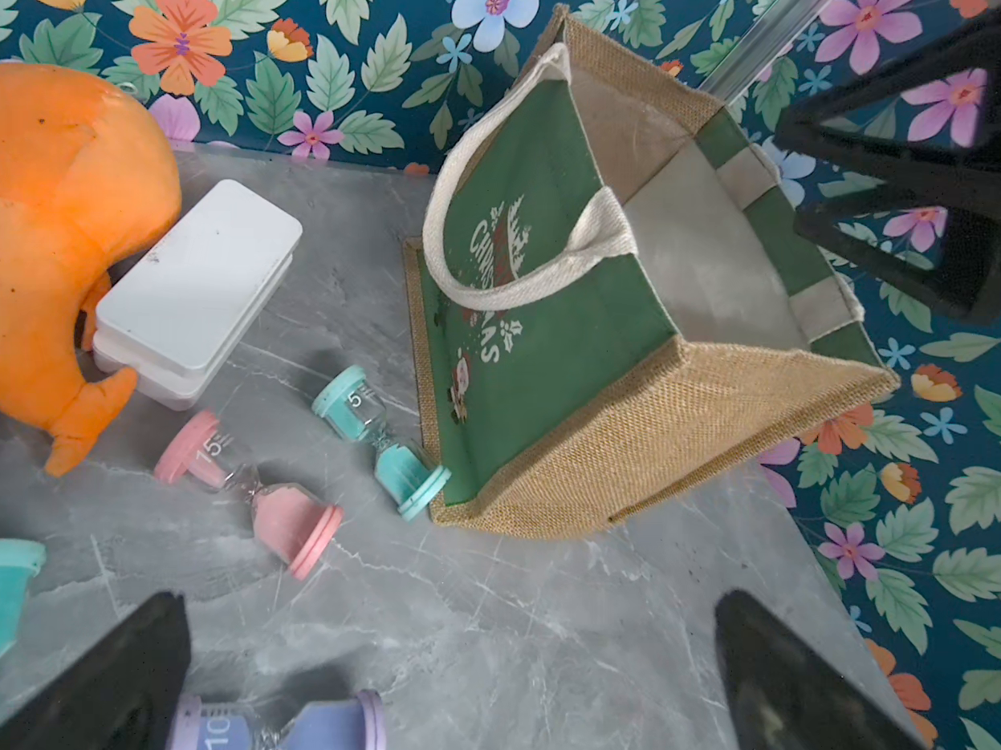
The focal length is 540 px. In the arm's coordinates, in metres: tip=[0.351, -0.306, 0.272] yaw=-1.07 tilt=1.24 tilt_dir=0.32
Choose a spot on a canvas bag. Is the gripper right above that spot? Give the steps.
Canvas bag: pixel (638, 334)
Spot straight below the gripper: (221, 744)
Gap right in the image ≈ 0.115 m
Gap up in the image ≈ 0.133 m
Image right, in the arm's axes = (cos(yaw), sin(yaw)) = (cos(-1.07), sin(-1.07)) = (0.480, -0.877)
Image up, in the arm's axes = (-sin(yaw), cos(yaw)) = (0.877, 0.480)
Move = gap right × image right + gap up × image up = 0.115 × (0.480, -0.877) + 0.133 × (0.877, 0.480) = (0.172, -0.037) m
New position = tip + move = (0.351, -0.306) + (0.172, -0.037) = (0.523, -0.343) m
Length of the move = √(0.172² + (-0.037)²) = 0.176 m
Lined up (within 0.02 m)? 0.176 ≥ 0.02, so no
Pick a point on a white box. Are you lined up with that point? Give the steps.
White box: pixel (172, 318)
Spot straight below the gripper: (221, 744)
Gap right in the image ≈ -0.084 m
Gap up in the image ≈ 0.182 m
Image right, in the arm's axes = (cos(yaw), sin(yaw)) = (cos(-1.07), sin(-1.07)) = (0.480, -0.877)
Image up, in the arm's axes = (-sin(yaw), cos(yaw)) = (0.877, 0.480)
Move = gap right × image right + gap up × image up = -0.084 × (0.480, -0.877) + 0.182 × (0.877, 0.480) = (0.119, 0.161) m
New position = tip + move = (0.351, -0.306) + (0.119, 0.161) = (0.470, -0.145) m
Length of the move = √(0.119² + 0.161²) = 0.200 m
Lined up (within 0.02 m)? 0.200 ≥ 0.02, so no
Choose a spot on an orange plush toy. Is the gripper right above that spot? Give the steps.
Orange plush toy: pixel (54, 151)
Spot straight below the gripper: (221, 744)
Gap right in the image ≈ -0.166 m
Gap up in the image ≈ 0.231 m
Image right, in the arm's axes = (cos(yaw), sin(yaw)) = (cos(-1.07), sin(-1.07)) = (0.480, -0.877)
Image up, in the arm's axes = (-sin(yaw), cos(yaw)) = (0.877, 0.480)
Move = gap right × image right + gap up × image up = -0.166 × (0.480, -0.877) + 0.231 × (0.877, 0.480) = (0.123, 0.256) m
New position = tip + move = (0.351, -0.306) + (0.123, 0.256) = (0.474, -0.050) m
Length of the move = √(0.123² + 0.256²) = 0.284 m
Lined up (within 0.02 m)? 0.284 ≥ 0.02, so no
